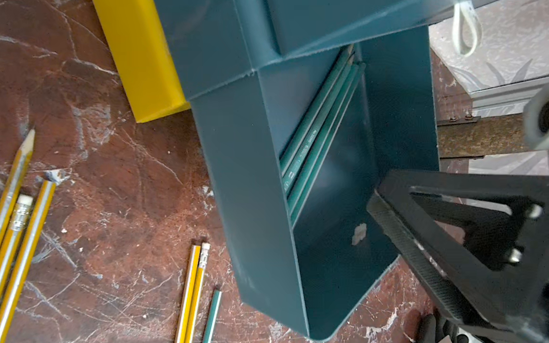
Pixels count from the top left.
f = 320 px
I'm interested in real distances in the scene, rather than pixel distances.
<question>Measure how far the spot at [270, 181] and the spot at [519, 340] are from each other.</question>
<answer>Somewhere around 0.120 m.</answer>
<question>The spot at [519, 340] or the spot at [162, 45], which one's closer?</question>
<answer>The spot at [519, 340], by the look of it.</answer>
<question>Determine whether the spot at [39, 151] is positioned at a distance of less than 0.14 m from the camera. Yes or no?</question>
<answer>no</answer>
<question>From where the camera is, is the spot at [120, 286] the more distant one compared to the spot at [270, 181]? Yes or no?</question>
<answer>yes</answer>
